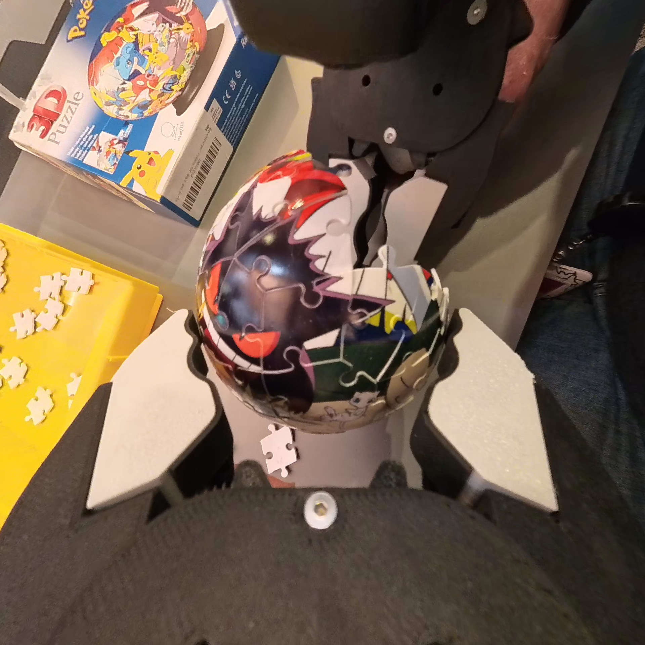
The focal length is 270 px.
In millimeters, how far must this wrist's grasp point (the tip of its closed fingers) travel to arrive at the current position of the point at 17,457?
336

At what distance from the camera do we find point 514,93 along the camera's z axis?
4.85 inches

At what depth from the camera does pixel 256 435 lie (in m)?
0.222

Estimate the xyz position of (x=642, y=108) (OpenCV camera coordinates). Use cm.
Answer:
(24.4, -16.3, 20.6)

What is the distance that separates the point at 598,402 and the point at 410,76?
23.1 centimetres

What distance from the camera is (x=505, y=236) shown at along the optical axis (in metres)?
0.197

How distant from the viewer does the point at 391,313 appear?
8.5 centimetres

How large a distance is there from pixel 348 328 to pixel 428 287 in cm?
3.4

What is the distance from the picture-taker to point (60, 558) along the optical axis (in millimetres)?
47

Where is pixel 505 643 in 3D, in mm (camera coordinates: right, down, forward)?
(24, 43, 36)

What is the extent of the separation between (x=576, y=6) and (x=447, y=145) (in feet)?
0.293

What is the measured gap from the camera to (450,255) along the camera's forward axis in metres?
0.205

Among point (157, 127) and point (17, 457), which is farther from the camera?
point (17, 457)

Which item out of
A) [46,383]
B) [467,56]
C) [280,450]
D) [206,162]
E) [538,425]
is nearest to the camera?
[538,425]

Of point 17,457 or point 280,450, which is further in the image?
point 17,457

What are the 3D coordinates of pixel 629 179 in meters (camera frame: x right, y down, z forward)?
(0.228, -0.106, 0.201)

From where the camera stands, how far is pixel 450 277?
203mm

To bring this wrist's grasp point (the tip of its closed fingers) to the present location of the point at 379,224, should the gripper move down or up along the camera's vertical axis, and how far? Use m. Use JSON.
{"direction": "up", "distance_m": 0.069}

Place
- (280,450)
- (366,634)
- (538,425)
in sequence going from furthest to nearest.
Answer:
1. (280,450)
2. (538,425)
3. (366,634)

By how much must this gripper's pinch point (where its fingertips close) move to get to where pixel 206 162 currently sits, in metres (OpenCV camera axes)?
(-0.102, -0.130, 0.094)

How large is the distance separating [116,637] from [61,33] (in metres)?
0.444

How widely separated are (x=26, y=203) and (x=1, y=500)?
31.8cm

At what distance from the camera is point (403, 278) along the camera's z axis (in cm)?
8.6

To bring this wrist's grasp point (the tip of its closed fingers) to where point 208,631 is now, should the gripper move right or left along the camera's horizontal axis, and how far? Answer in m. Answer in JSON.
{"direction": "left", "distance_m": 0.016}

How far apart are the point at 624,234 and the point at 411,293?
0.213 meters

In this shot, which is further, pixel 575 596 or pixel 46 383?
pixel 46 383

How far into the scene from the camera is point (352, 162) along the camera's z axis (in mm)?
140
